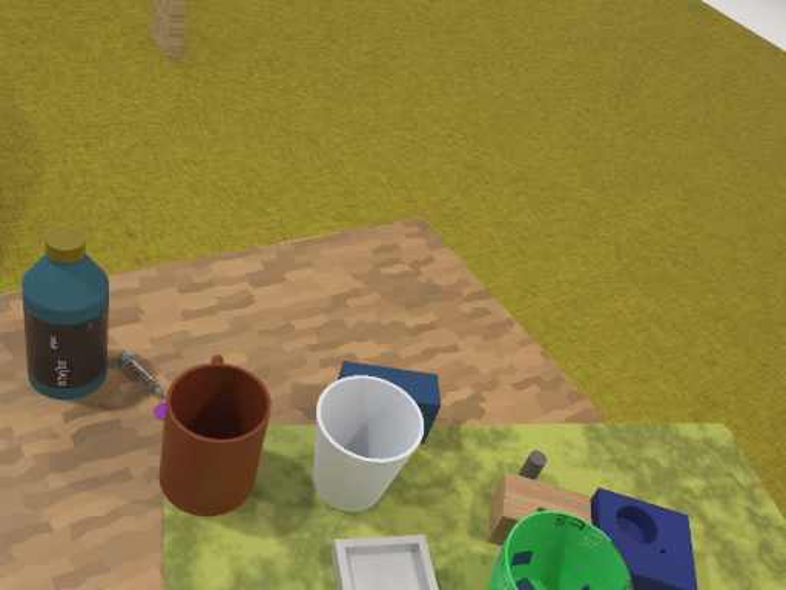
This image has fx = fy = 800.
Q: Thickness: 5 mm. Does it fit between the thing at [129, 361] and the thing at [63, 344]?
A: yep
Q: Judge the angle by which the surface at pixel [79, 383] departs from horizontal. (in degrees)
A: 90
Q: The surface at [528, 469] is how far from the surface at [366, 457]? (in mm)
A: 153
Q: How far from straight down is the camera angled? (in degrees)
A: 51
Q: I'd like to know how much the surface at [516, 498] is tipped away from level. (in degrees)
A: 0
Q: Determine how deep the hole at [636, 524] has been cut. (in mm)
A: 20
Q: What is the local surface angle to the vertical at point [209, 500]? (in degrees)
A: 0
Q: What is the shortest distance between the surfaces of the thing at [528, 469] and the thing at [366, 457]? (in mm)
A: 130
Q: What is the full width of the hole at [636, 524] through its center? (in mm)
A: 38
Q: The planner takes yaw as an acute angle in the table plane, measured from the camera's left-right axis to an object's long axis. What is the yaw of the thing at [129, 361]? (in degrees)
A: 42
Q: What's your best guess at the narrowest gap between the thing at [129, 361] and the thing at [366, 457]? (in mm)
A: 153
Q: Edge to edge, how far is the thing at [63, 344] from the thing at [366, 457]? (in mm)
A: 195
